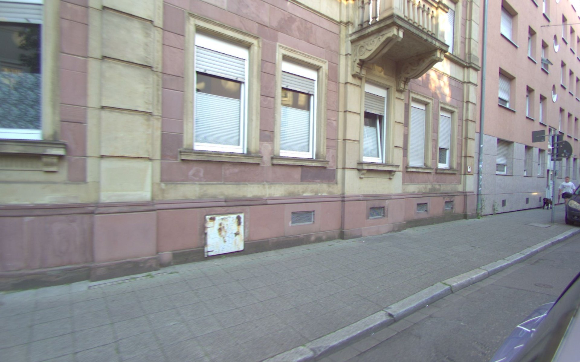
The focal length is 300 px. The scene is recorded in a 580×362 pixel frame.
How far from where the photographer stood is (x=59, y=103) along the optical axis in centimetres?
366

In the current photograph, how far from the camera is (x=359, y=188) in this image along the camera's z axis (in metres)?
6.81

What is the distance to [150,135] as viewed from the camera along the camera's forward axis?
415 centimetres

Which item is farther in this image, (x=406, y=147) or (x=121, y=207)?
(x=406, y=147)

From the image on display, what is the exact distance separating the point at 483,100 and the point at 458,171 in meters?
2.96

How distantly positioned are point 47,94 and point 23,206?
4.25 feet

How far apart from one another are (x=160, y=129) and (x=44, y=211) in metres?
1.66

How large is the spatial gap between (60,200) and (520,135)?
1650 centimetres

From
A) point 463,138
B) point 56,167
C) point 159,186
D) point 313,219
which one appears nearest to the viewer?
point 56,167

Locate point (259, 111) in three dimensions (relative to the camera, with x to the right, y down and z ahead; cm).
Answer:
(-47, -112, 527)

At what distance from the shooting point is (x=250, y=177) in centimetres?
528

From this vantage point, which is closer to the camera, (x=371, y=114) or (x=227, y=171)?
(x=227, y=171)

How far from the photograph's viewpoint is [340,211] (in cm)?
649

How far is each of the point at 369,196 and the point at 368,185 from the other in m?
0.25

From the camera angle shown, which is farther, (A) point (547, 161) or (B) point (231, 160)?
(A) point (547, 161)

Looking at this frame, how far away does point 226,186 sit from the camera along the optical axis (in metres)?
4.93

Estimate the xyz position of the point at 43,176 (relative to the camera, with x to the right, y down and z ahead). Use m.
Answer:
(-2.91, -0.01, 3.59)

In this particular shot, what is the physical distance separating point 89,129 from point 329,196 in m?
4.35

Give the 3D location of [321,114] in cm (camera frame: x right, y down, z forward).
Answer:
(75, -127, 630)

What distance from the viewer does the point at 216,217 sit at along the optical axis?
468cm

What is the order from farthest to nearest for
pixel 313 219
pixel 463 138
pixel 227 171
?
pixel 463 138 → pixel 313 219 → pixel 227 171

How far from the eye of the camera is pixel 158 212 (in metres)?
4.22

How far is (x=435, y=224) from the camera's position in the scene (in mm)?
8596
